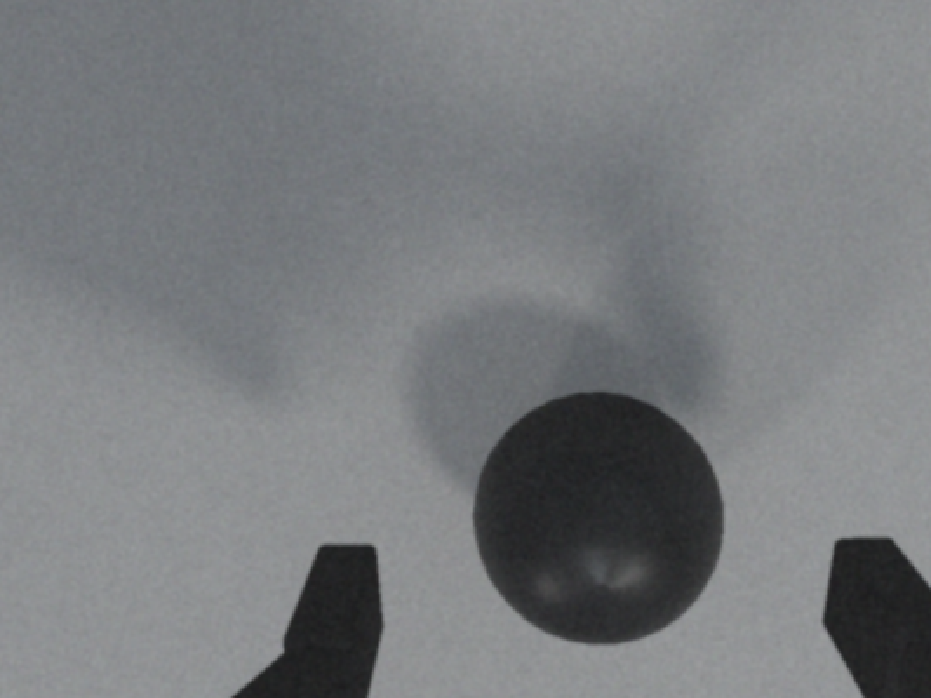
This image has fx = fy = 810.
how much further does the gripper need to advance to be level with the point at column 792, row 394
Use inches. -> 1.5
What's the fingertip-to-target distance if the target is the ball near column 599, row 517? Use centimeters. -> 1.0
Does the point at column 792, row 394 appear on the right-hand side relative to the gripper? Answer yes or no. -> Yes.
